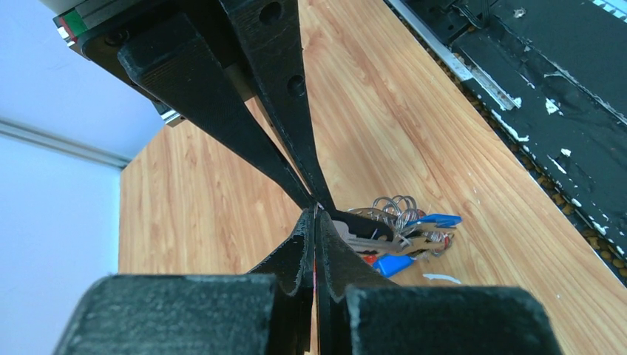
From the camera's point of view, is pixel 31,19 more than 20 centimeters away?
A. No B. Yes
B.
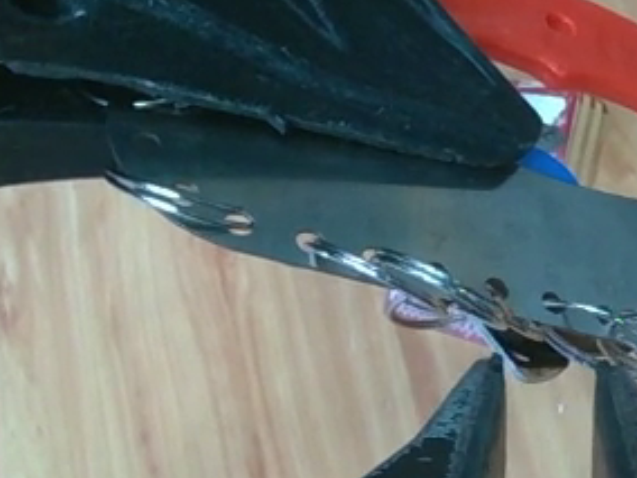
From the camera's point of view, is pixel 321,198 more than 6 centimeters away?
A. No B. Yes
B.
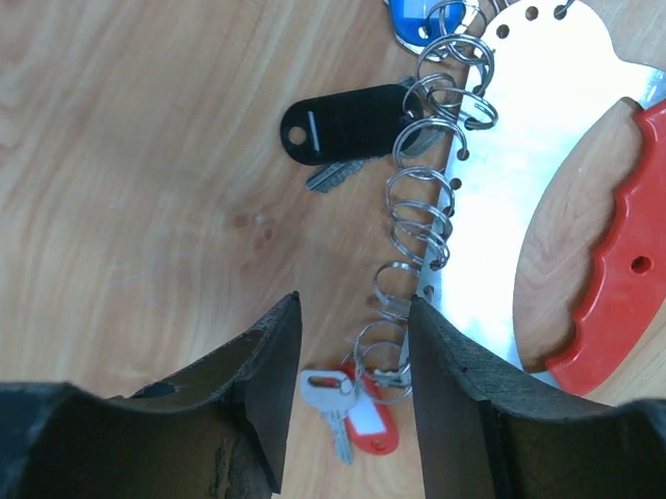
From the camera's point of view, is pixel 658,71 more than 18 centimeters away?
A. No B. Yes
A.
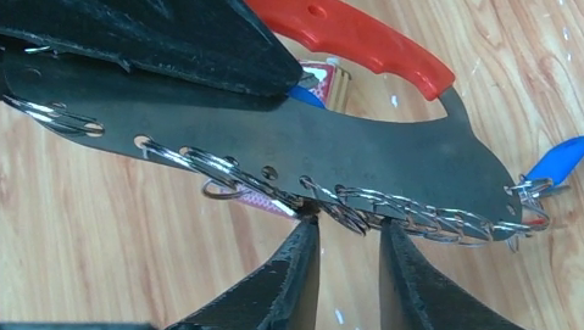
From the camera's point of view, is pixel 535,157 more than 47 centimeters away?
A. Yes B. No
B.
